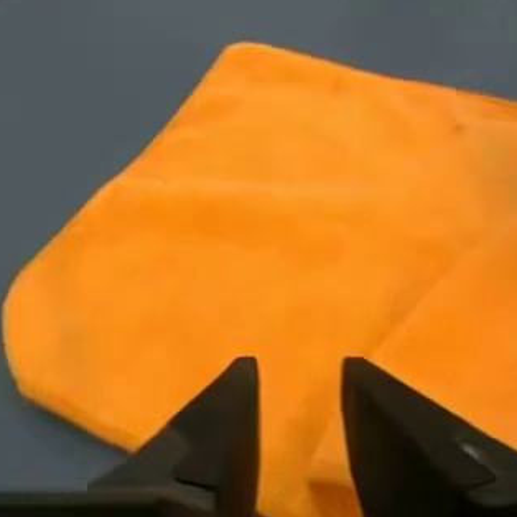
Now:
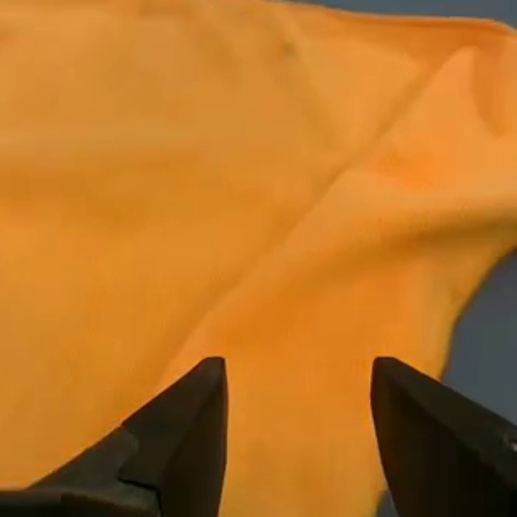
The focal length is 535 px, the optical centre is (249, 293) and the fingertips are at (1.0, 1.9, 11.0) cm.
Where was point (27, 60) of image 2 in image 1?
[248, 132]
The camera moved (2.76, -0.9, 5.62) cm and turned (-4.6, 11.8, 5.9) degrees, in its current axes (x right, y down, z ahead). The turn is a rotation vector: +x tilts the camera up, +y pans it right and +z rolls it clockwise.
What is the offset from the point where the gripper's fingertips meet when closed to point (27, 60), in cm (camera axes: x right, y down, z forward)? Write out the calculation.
In image 1: (248, 132)
Lens distortion: small
Without the rotation = (248, 132) rotated by (4.6, -11.8, -5.9) degrees = (115, 86)
Parallax in x = 115 - 27 = 88 px
Pixels from centre = 115 - 249 = -134 px
Depth = (focal length × move right - pixels from centre × move ahead) / parallax = (535 × 2.76 - (-134) × 5.62) / 88 = (1476.6 - (-753.08)) / 88 = 2229.68 / 88 = 25.3 cm
Right of the camera = (x - centre x) × depth / focal length = (27 - 249) × 25.3 / 535 = -10.5 cm
Down from the camera = (y - centre y) × depth / focal length = (60 - 293) × 25.3 / 535 = -11.0 cm
From the fingertips = (right, down, depth) - fingertips = (-10.5, -11.0, 25.3) - (1.0, 1.9, 11.0) = (-11.5, -12.9, 14.3) cm
Between the fingers? no
